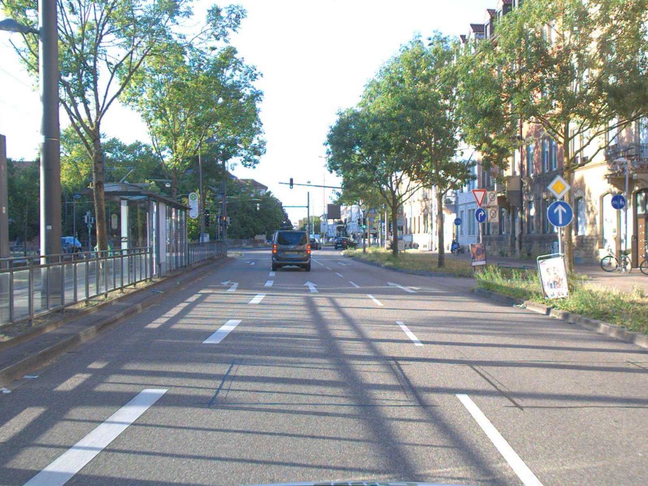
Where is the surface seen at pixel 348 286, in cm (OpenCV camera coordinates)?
(80, 139, 2168)

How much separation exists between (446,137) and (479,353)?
62.3 feet

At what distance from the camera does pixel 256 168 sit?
41.9 metres

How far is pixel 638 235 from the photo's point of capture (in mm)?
29802

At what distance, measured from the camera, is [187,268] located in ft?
87.2

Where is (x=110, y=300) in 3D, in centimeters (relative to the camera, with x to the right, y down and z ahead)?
(-444, 114, 1364)

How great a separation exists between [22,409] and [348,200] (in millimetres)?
51045

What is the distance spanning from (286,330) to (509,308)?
647 cm

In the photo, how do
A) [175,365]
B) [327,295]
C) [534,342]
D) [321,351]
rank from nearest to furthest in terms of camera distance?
[175,365], [321,351], [534,342], [327,295]

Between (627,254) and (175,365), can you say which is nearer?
(175,365)

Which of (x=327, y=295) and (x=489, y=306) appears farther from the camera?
(x=327, y=295)

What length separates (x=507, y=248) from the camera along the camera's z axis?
4577 centimetres

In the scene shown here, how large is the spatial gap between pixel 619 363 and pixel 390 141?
66.4 feet

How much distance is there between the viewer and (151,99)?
26.5m

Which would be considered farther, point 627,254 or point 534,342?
point 627,254

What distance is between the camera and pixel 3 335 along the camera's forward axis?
8669 millimetres

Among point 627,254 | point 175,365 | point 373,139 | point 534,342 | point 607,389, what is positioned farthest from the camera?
point 373,139

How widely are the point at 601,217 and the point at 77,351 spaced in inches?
1168

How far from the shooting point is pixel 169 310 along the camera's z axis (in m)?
14.3

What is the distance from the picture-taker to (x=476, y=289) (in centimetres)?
2015

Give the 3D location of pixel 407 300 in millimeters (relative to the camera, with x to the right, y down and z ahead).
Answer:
(2188, 1433, 17150)

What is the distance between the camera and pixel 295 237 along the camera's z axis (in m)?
30.7

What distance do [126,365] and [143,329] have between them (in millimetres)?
3343
